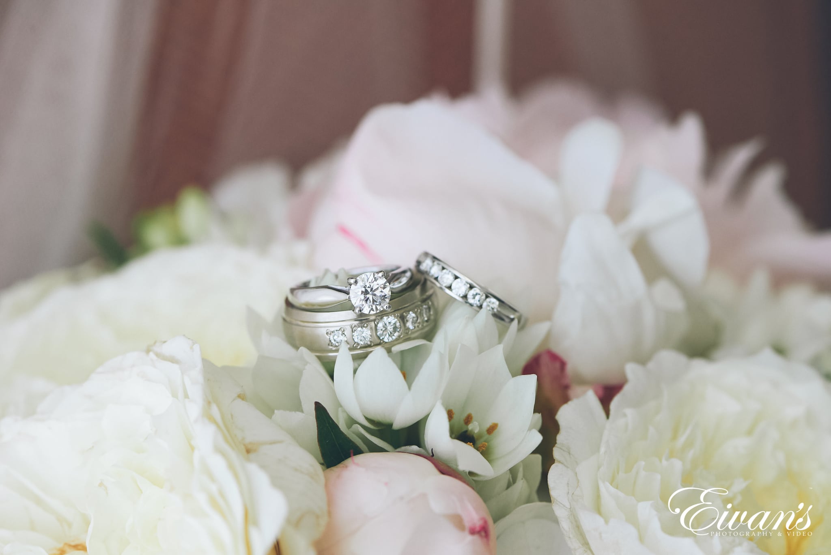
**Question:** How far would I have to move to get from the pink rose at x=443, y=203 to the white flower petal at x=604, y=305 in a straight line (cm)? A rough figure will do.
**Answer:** Straight line: 3 cm.

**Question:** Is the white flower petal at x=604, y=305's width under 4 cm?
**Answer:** Yep

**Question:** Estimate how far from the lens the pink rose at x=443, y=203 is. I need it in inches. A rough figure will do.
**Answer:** Maybe 6 in.

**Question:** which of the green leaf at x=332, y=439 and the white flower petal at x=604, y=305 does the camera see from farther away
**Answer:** The white flower petal, I'd say.

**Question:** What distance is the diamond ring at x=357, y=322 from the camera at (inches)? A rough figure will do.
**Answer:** 5 in or so.

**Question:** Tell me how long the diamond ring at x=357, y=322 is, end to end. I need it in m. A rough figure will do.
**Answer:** I'd guess 0.02 m.

